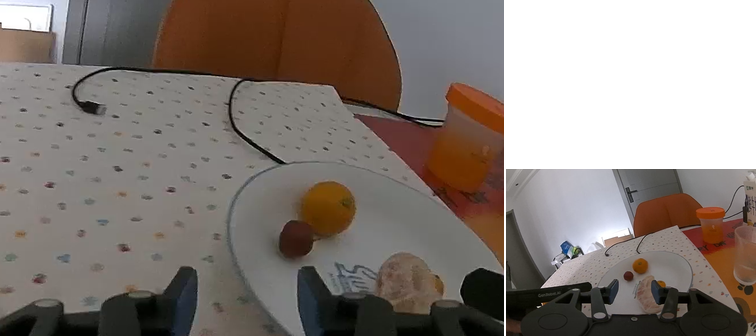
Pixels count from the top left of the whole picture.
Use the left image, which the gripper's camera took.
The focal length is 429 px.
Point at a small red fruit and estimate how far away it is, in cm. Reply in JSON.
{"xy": [296, 238], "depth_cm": 26.3}
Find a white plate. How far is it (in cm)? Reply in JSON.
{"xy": [404, 194], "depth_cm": 33.1}
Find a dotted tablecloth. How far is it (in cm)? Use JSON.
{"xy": [25, 166], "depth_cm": 28.3}
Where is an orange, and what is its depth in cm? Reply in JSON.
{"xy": [327, 207], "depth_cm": 28.7}
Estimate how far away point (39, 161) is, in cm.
29.3
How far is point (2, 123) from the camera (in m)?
0.320
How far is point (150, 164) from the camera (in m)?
0.331
